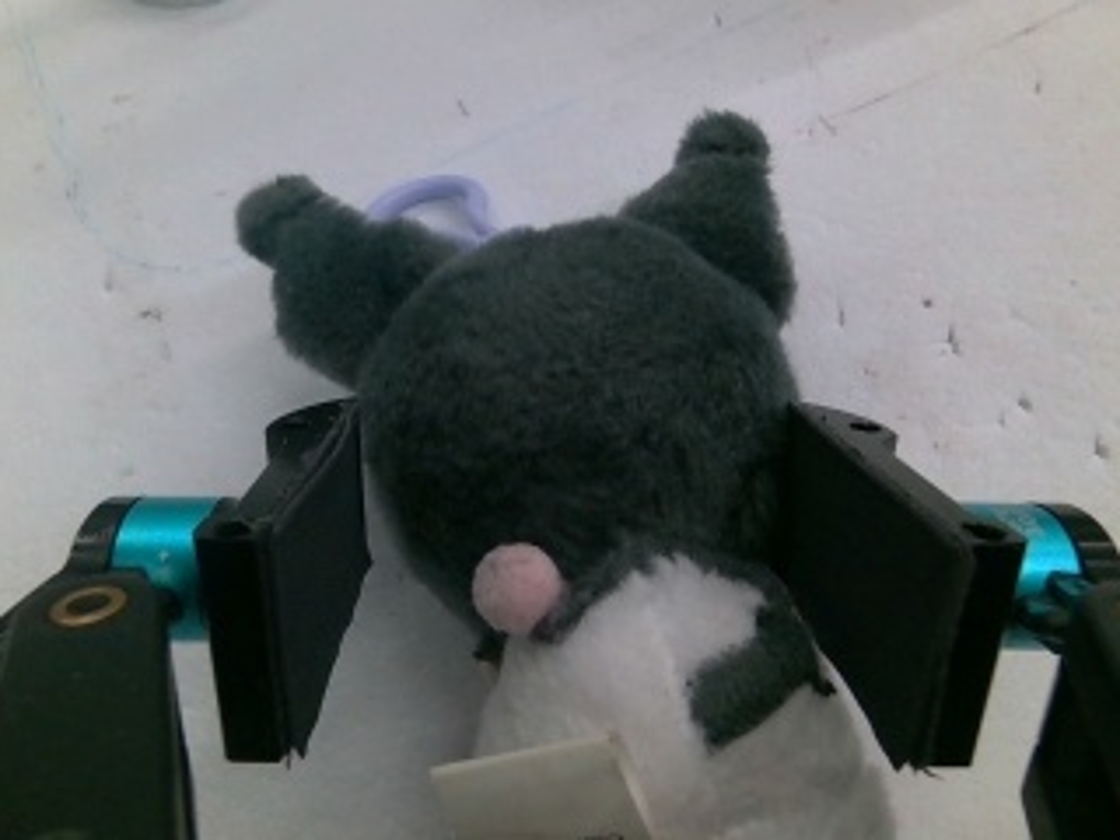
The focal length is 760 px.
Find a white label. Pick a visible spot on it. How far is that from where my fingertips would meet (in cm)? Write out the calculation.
Where the fingertips would meet: pixel (562, 470), depth ~ 11.4 cm
White label: pixel (551, 792), depth ~ 6.9 cm
Ahead = object depth - fingertip depth = 6.9 - 11.4 = -4.5 cm
Right of the fingertips ~ -0.5 cm
Down from the fingertips ~ 2.7 cm
Total distance = sqrt(ahead**2 + right**2 + down**2) = sqrt((-4.5)**2 + (-0.5)**2 + 2.7**2) = 5.3 cm
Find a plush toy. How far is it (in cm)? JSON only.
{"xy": [554, 358], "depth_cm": 9.3}
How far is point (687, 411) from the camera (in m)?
0.09
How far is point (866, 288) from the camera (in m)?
0.15
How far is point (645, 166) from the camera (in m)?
0.17
